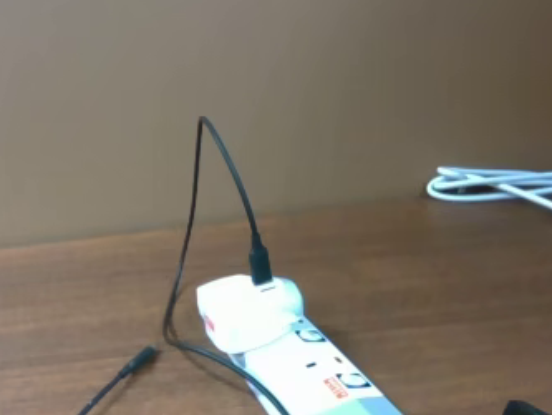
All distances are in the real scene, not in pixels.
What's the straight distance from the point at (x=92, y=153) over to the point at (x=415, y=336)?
38 cm
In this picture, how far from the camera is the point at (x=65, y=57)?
54 cm
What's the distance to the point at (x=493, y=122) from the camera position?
66 cm
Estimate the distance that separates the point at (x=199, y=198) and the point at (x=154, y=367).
27 cm
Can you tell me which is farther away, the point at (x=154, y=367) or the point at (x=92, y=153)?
the point at (x=92, y=153)
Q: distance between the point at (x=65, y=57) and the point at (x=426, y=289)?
42 cm
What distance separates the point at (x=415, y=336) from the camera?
41 cm
